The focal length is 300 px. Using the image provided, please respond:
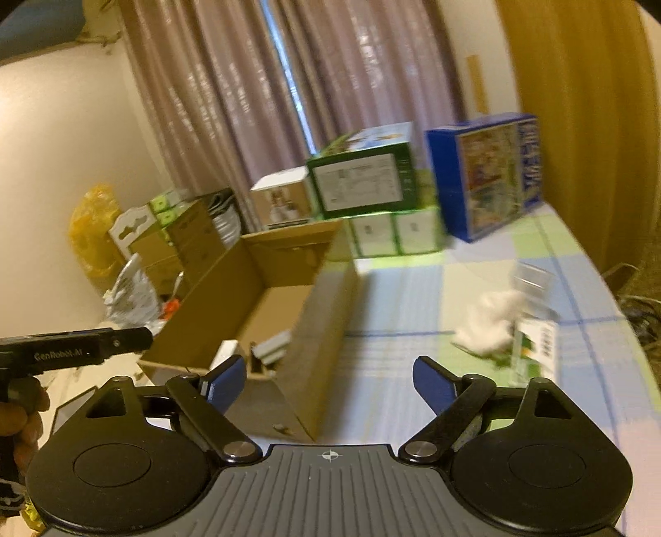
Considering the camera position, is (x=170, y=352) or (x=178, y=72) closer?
(x=170, y=352)

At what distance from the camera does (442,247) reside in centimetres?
59.8

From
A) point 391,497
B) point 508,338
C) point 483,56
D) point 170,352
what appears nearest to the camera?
point 391,497

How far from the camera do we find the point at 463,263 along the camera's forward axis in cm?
54.0

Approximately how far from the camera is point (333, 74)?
4.187 ft

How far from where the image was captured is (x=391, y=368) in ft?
1.32

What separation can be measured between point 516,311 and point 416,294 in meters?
0.19

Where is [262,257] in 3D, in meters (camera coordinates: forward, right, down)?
(0.611, -0.133, -0.058)

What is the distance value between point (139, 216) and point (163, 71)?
3.179ft

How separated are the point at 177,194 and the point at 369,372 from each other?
1472 mm

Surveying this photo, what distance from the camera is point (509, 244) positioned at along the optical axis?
0.54m

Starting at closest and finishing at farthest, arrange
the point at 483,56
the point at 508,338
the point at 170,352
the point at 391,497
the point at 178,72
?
1. the point at 391,497
2. the point at 508,338
3. the point at 170,352
4. the point at 483,56
5. the point at 178,72

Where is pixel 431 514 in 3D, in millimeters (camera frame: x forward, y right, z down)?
(39, 17, 38)

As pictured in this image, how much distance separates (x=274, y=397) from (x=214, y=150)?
68.52 inches

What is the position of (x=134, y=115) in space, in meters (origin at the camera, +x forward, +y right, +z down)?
(1.570, -1.333, -1.173)

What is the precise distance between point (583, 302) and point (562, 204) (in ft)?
1.46

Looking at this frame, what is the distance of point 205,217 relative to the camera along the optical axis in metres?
1.49

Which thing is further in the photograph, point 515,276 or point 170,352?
point 170,352

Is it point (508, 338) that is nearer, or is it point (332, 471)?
point (332, 471)

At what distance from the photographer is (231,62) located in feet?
4.33

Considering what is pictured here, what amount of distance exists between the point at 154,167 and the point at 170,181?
0.553ft

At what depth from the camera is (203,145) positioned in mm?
1691

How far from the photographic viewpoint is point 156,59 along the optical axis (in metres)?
1.33
